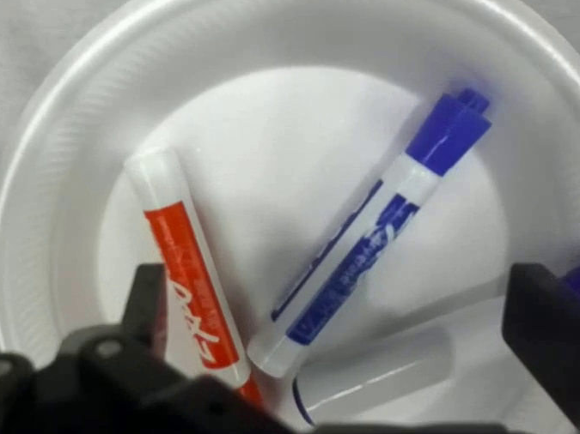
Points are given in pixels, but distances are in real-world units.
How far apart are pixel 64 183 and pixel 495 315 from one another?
0.538 ft

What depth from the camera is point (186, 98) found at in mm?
220

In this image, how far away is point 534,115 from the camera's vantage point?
0.22 m

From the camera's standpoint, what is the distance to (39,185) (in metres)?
0.21

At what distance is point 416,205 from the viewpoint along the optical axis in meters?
0.22

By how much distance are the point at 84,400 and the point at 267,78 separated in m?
0.14

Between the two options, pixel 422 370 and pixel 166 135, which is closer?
pixel 166 135

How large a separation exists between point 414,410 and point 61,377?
0.593ft

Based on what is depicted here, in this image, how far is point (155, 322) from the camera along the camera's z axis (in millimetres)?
127

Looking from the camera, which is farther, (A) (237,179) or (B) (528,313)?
(A) (237,179)

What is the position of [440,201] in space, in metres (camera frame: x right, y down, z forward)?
(0.054, -0.006, 0.238)

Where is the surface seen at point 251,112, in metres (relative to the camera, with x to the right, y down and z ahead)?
(-0.014, -0.037, 0.223)

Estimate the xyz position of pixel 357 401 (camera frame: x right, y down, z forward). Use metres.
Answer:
(0.025, 0.070, 0.245)

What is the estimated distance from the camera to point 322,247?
0.783 ft

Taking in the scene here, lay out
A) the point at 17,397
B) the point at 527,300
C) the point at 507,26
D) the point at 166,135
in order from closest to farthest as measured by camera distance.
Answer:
the point at 17,397 → the point at 527,300 → the point at 507,26 → the point at 166,135

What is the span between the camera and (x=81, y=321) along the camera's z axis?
9.31 inches

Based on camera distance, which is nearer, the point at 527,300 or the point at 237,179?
the point at 527,300

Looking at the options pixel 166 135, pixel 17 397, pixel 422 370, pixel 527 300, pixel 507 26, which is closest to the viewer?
pixel 17 397

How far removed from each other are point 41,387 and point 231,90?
0.450 ft

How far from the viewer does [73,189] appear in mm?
222

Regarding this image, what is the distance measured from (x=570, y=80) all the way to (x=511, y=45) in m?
0.02

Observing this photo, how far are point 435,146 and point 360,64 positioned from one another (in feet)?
0.12

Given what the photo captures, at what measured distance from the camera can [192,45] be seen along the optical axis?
0.691 ft
